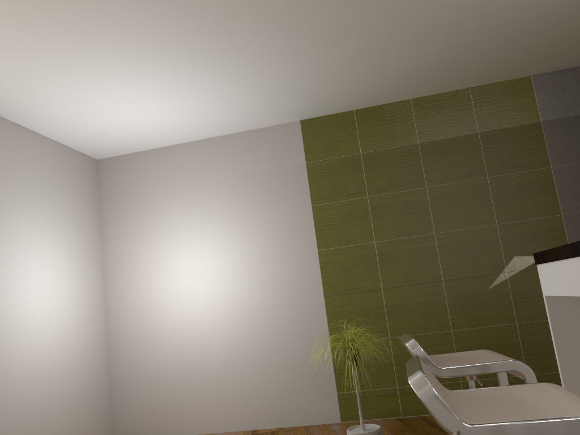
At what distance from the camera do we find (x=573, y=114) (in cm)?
430

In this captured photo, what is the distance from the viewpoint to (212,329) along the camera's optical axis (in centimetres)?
467

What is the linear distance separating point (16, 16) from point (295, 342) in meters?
3.22

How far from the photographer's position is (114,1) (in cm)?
270

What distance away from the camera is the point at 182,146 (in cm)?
499

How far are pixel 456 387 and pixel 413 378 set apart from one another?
3.40 metres

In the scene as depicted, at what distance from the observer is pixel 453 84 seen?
4.39 meters

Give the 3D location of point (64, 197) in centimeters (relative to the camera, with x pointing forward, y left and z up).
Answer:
(453, 203, 18)

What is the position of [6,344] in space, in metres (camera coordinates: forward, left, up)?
(3.59, 2.03, -0.91)

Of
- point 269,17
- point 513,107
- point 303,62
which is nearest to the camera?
point 269,17

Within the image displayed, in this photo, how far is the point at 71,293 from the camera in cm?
441

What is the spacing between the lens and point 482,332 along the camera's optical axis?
4198 mm

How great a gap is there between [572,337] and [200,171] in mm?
3571

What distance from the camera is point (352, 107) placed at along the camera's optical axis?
463 centimetres

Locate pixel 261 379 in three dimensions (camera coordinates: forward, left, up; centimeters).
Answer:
(451, 25, -145)

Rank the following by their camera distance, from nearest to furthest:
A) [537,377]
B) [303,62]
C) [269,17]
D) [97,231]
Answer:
[269,17], [303,62], [537,377], [97,231]

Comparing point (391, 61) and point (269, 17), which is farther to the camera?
point (391, 61)

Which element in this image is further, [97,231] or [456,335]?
[97,231]

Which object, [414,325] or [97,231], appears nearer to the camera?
[414,325]

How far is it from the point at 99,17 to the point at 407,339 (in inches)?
93.2

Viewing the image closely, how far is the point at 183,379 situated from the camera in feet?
15.3

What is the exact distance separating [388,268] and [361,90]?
156cm

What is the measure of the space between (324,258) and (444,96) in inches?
72.0
